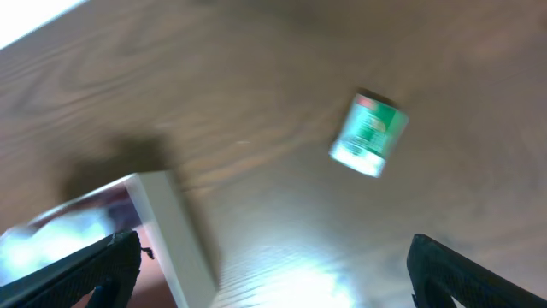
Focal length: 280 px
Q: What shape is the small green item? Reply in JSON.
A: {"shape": "rectangular"}
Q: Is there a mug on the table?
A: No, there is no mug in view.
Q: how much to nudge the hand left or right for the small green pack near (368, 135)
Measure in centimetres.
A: 11.9 centimetres to the right
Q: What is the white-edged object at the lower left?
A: It looks like an open box or tray with white sides.
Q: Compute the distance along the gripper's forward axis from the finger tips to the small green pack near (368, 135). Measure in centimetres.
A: 24.9 centimetres
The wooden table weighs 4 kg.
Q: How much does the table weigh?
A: The table weighs 4 kg.
